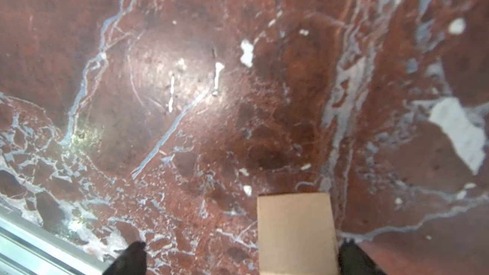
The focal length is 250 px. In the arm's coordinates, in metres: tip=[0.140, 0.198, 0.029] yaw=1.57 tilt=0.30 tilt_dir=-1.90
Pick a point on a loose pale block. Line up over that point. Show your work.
Loose pale block: at (296, 237)
Where the gripper would land: (251, 209)
Error right in the picture ≈ 0.021 m
Error up in the picture ≈ 0.004 m
Picture right, in the arm's axes = (cos(yaw), sin(yaw)) = (cos(1.57), sin(1.57)) = (0.001, 1.000)
Picture up, in the arm's axes = (-sin(yaw), cos(yaw)) = (-1.000, 0.001)
Move = error right × picture right + error up × picture up = 0.021 × (0.001, 1.000) + 0.004 × (-1.000, 0.001) = (-0.004, 0.021) m
Target = tip + move = (0.140, 0.198) + (-0.004, 0.021) = (0.136, 0.219) m
Length of the move = √((-0.004)² + 0.021²) = 0.021 m
Lined up before the move (within 0.02 m)? 0.021 ≥ 0.02, so no
